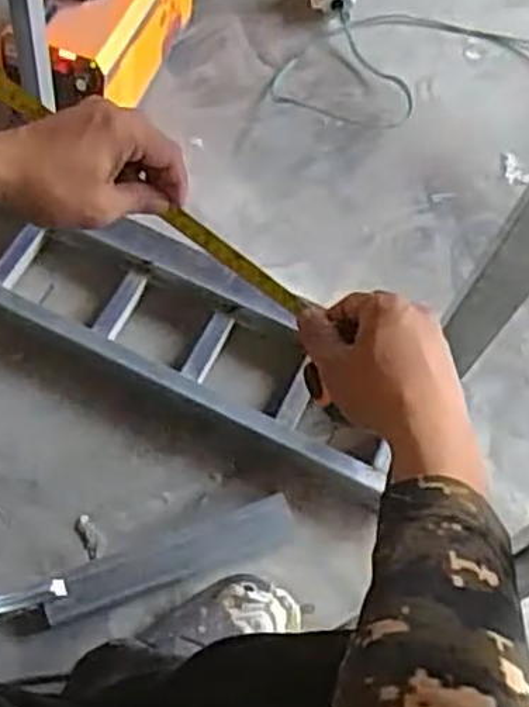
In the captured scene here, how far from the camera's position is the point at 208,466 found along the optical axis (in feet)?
3.216

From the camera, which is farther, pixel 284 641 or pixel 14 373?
pixel 14 373

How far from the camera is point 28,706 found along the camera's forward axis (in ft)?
1.580

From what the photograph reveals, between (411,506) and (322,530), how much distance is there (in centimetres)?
53.4

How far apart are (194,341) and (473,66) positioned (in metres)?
0.659

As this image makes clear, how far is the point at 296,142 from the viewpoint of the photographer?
3.956 ft

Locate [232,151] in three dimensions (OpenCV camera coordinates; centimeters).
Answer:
(-4.6, -28.6, 119.5)

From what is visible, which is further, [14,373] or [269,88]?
[269,88]

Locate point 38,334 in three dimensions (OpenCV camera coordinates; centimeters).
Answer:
(-27.5, -2.3, 100.4)

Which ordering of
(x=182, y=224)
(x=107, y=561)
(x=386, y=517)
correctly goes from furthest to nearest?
(x=107, y=561)
(x=182, y=224)
(x=386, y=517)

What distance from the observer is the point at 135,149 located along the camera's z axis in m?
0.543

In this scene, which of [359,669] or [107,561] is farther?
[107,561]

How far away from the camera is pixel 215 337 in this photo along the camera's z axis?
3.329 ft

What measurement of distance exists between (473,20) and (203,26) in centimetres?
45.9

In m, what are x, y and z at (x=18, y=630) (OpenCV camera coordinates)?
(-0.261, 0.293, 0.874)

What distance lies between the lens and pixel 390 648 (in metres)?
0.404

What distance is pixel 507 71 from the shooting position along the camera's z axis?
1.333 metres

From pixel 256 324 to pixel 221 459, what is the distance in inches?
7.31

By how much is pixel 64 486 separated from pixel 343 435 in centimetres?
33.8

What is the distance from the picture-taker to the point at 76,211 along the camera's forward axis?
53.3 centimetres

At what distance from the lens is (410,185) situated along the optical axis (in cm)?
118.1

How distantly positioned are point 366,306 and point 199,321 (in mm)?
515

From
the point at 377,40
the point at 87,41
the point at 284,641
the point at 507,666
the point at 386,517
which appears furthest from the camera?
the point at 377,40
